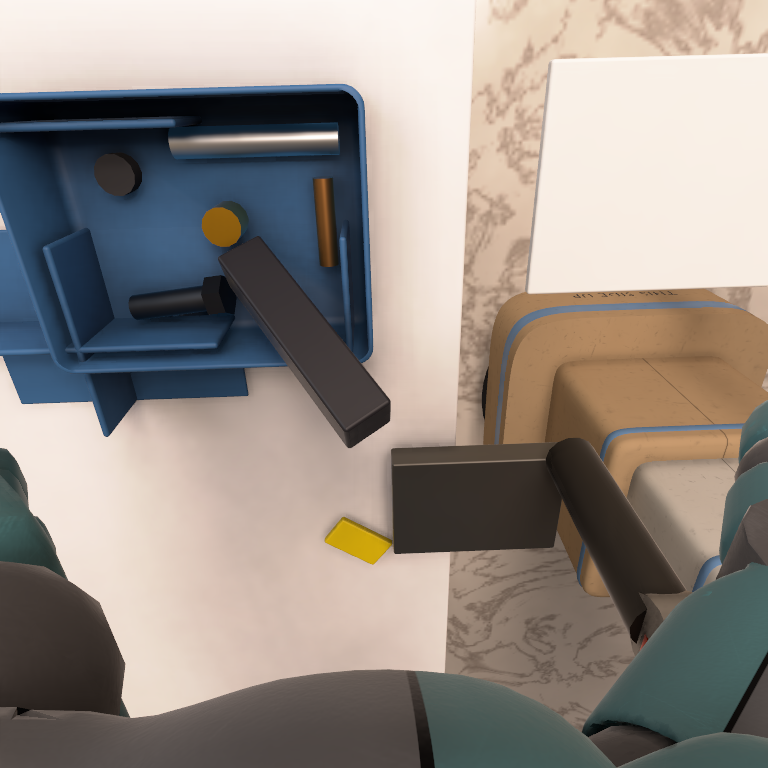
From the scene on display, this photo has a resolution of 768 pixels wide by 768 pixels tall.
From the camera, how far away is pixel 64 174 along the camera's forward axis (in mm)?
303

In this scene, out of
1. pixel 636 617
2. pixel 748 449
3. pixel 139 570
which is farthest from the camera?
pixel 139 570

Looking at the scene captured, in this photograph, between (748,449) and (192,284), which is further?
(192,284)

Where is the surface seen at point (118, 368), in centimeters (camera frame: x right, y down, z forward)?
(-15.1, -0.9, 30.1)

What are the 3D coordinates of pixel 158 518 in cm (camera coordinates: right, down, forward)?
(-18.3, 10.9, 43.0)

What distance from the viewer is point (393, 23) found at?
10.91 inches

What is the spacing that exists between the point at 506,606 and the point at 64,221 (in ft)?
5.33

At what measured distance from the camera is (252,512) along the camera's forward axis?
0.43 meters

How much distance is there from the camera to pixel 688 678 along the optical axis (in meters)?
0.08

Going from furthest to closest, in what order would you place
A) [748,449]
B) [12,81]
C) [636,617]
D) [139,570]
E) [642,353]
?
1. [642,353]
2. [139,570]
3. [12,81]
4. [636,617]
5. [748,449]

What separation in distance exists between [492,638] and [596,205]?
1668 mm

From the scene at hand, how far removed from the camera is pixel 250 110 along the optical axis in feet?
0.96

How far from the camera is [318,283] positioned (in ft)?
1.11

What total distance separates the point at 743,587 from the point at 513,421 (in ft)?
3.27

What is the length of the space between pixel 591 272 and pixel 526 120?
0.79 meters

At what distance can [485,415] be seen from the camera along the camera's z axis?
4.151 ft

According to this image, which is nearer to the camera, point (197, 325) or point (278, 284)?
point (278, 284)

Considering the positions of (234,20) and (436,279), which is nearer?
(234,20)

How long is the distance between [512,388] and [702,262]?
0.71 m

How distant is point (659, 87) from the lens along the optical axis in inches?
11.32

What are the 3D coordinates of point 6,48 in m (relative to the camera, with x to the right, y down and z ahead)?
(-0.198, -0.176, 0.277)

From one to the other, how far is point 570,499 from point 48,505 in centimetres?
39.5

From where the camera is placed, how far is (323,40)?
28.0cm
